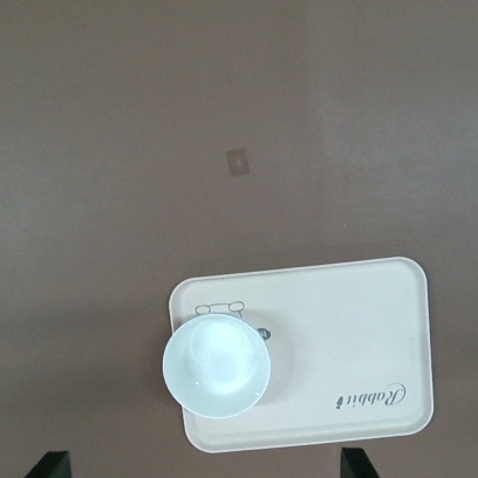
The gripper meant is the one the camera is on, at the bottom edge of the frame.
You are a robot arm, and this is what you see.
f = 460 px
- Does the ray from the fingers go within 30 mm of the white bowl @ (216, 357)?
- no
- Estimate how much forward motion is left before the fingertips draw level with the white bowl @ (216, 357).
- approx. 14.6 in
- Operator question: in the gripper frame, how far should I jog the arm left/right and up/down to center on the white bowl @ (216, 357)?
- left: 0.6 in; down: 2.2 in
